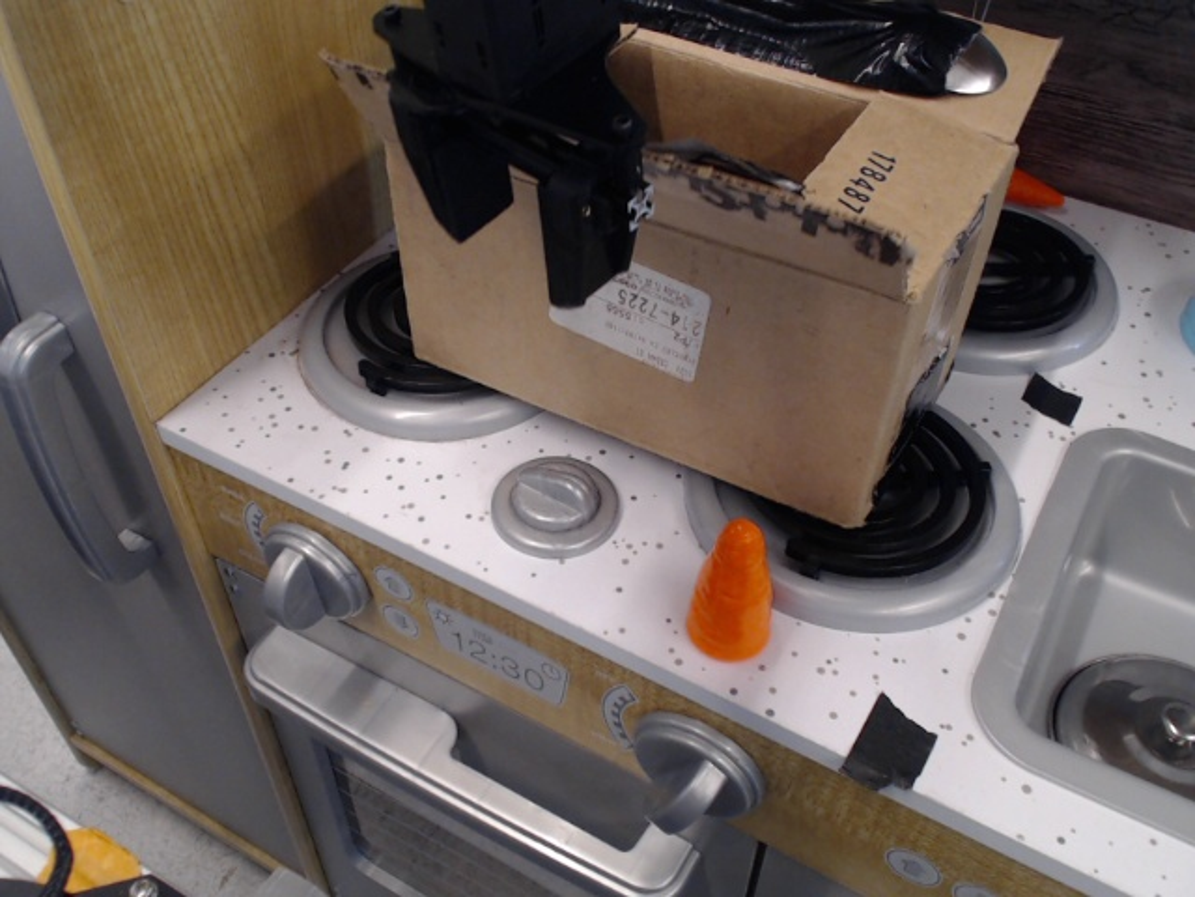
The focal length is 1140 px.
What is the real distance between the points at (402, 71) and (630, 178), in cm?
9.2
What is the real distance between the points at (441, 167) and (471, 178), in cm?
1.4
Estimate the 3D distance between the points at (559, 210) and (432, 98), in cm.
6.3
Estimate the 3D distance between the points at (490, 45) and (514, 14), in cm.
1.0
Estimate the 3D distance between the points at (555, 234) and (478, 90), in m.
0.04
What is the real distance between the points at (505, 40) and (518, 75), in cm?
1.2
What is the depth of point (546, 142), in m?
0.32
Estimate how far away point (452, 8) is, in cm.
28.7
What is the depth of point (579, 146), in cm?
30.3
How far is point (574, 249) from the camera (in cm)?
31.5
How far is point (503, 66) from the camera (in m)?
0.29
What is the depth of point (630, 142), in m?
0.28
